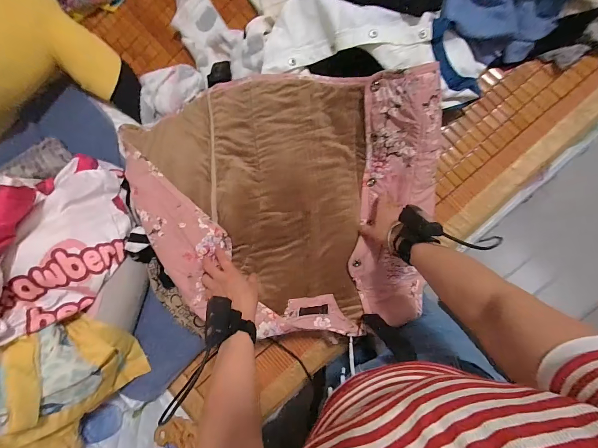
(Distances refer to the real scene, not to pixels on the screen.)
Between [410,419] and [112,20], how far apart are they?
990mm

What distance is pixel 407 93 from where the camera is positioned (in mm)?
522

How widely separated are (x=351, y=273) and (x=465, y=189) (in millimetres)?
302

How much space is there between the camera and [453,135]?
0.65 m

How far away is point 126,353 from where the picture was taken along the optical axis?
577 mm

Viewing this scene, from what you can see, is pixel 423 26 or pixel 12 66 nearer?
pixel 423 26

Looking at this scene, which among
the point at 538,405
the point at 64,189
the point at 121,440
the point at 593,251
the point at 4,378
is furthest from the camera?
the point at 593,251

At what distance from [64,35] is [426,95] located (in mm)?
730

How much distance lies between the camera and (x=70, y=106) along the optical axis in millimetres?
691

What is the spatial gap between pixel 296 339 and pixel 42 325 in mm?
460

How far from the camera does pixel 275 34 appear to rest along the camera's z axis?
0.58m

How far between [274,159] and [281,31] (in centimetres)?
25.0

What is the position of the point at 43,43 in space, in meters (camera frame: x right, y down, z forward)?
(-0.523, -0.369, 0.623)

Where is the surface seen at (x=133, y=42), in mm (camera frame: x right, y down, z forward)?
(-417, -456, 766)

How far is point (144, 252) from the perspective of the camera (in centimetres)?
58.3

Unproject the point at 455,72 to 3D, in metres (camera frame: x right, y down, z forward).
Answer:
(0.289, -0.279, 0.560)

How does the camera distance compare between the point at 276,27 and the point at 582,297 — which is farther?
the point at 582,297

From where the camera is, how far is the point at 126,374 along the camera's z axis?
594 mm

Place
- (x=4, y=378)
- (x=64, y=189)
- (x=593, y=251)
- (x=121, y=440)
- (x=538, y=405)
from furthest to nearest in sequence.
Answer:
(x=593, y=251) → (x=121, y=440) → (x=64, y=189) → (x=4, y=378) → (x=538, y=405)

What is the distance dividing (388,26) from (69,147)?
72.3cm

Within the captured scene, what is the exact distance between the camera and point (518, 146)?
0.62 m

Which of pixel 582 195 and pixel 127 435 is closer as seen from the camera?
pixel 127 435

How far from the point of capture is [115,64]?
67.4 centimetres
